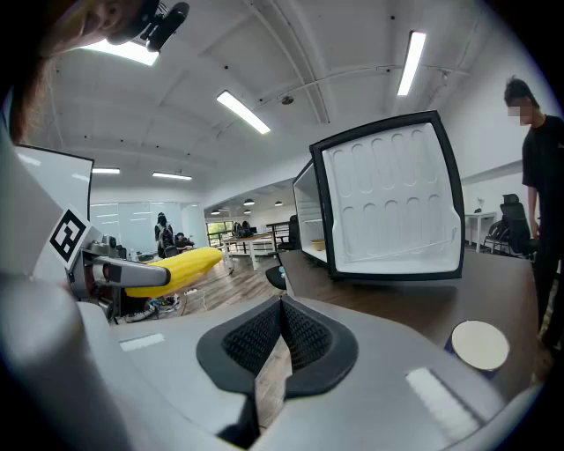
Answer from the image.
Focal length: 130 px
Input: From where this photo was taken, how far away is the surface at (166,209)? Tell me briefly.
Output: Estimated at 4.12 m.
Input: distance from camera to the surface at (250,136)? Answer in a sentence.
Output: It's roughly 3.33 m from the lens.
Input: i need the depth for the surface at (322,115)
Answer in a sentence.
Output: It's roughly 2.81 m from the lens.
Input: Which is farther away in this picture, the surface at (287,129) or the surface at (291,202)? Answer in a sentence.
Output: The more distant is the surface at (291,202).
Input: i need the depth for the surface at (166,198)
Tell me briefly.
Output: Close to 4.05 m.
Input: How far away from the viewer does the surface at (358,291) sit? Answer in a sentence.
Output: That's 0.36 m.
